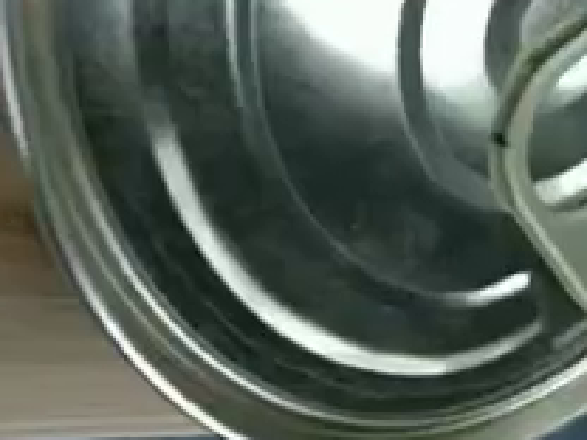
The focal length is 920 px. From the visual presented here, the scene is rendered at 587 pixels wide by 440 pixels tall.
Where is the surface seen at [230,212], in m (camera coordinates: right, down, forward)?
(-0.004, 0.000, 0.071)

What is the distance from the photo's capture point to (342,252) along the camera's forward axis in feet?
0.250

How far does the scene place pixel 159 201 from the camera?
0.224ft

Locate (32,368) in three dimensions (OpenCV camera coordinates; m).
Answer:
(-0.023, 0.013, 0.089)

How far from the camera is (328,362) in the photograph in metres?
0.079

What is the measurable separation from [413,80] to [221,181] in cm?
1.7

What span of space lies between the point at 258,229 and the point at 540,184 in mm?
24

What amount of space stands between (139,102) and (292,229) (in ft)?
0.052

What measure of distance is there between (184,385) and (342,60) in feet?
0.089

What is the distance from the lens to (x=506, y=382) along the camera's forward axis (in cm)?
8.4

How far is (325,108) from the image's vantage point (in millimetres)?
70

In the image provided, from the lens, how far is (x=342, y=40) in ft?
0.226

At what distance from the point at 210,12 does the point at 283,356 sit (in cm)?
2.8

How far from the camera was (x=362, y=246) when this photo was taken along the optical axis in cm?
7.7

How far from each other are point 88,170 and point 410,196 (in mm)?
25

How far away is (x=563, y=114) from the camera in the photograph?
0.076 m

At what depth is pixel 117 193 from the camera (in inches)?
2.62

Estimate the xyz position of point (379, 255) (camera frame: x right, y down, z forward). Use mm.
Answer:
(7, 3, 78)
